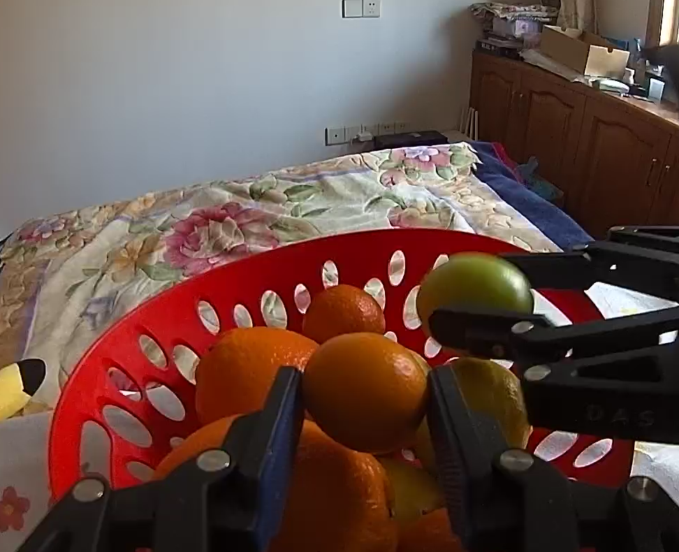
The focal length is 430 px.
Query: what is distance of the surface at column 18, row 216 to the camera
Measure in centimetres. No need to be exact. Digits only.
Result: 163
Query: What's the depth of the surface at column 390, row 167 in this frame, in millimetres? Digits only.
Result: 1159
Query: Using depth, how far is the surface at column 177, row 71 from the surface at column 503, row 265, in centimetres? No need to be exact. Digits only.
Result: 177
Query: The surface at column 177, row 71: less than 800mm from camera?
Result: No
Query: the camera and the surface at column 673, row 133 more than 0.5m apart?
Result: Yes
